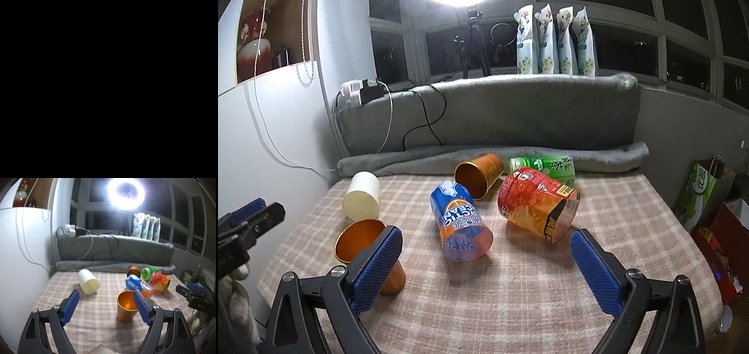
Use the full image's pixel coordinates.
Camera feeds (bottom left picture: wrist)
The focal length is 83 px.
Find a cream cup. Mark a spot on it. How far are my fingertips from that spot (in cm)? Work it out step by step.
Where the fingertips would meet: at (106, 289), depth ≈ 13.1 cm
Cream cup: at (88, 281), depth ≈ 29.1 cm
Forward = object depth − fingertip depth = 29.1 − 13.1 = 16.0 cm
Right of the fingertips ≈ -6.4 cm
Down from the fingertips ≈ 1.4 cm
Total distance = √(forward² + right² + down²) = √(16.0² + (-6.4)² + 1.4²) = 17.3 cm
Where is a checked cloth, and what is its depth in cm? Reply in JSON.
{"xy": [94, 313], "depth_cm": 24.0}
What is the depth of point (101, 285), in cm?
37.6
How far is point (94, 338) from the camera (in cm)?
16.2
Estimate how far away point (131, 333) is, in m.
0.176
